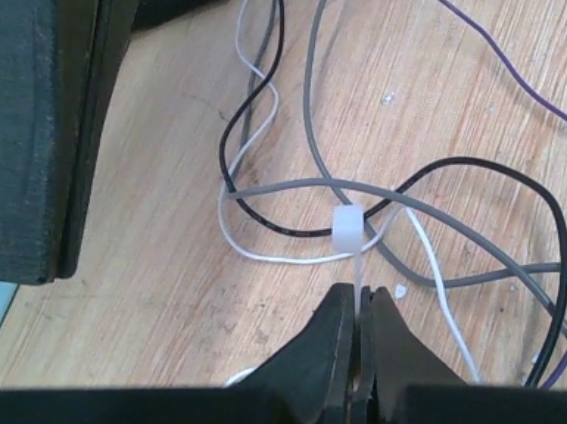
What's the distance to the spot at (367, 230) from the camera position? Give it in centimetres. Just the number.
22.1
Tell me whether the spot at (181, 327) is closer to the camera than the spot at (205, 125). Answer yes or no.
yes
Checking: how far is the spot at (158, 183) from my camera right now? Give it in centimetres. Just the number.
33.0
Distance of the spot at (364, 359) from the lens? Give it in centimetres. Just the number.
9.3
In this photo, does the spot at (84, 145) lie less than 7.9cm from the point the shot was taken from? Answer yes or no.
no
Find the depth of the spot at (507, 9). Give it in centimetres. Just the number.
23.5
